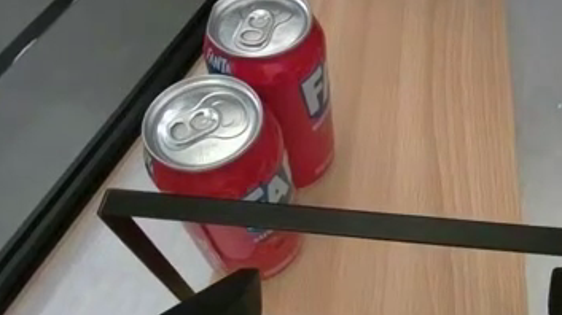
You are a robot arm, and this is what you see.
Wrist-cam up/down from the tool axis toward the red can @ (265, 34)	up
lens-to-red can @ (265, 34) distance	25.3 centimeters
